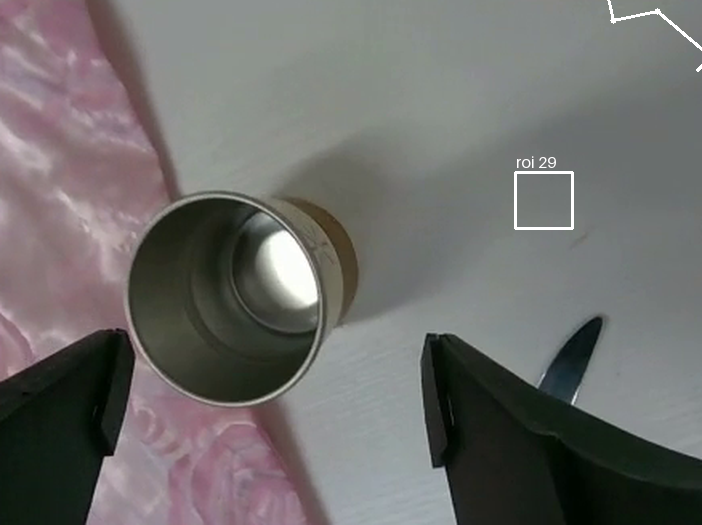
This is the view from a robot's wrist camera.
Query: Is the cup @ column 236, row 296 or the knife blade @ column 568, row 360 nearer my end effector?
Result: the cup
